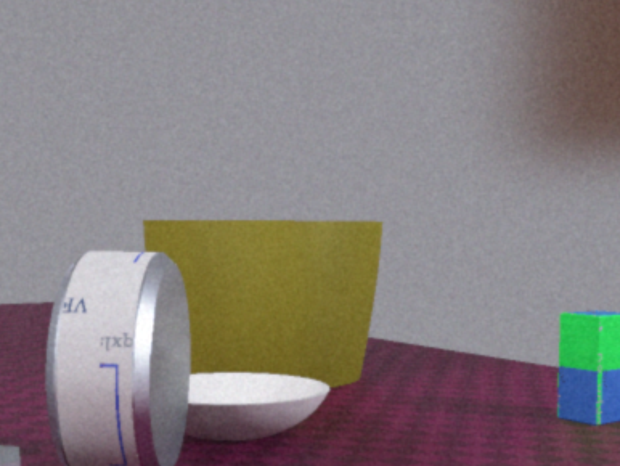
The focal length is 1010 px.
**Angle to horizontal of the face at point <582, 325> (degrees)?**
89°

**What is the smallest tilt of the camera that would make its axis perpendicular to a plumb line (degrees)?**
0°

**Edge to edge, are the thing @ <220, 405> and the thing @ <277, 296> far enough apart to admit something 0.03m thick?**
Yes

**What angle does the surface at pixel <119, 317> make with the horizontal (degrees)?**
58°

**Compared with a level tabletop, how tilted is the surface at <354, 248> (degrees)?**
85°

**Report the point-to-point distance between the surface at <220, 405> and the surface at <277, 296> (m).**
0.15m

